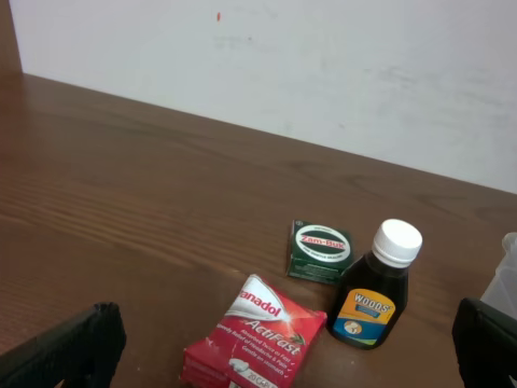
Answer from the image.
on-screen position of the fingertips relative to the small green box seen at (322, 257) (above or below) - below
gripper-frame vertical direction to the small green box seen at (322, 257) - down
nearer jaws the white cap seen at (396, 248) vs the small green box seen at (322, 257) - the white cap
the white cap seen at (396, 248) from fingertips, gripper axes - 3.0 inches right, 2.4 inches down, 4.8 inches forward
